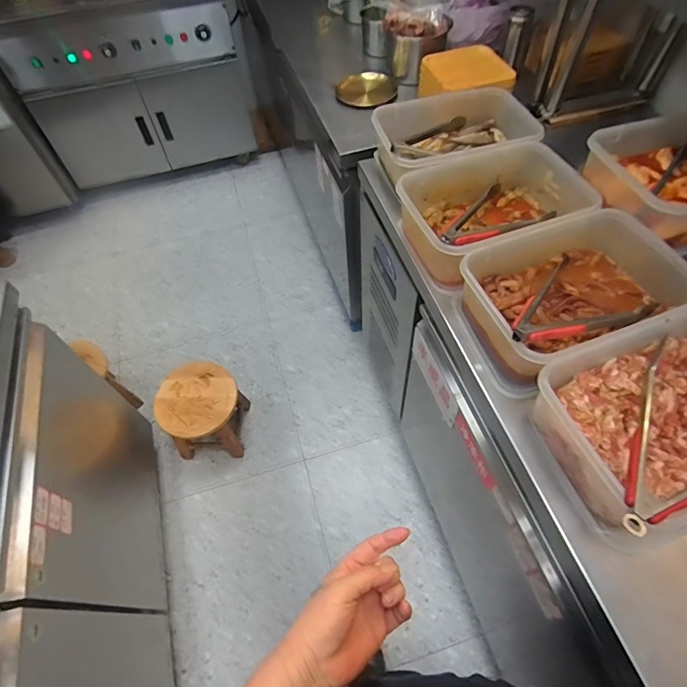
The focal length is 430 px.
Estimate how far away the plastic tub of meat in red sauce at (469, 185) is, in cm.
78.6
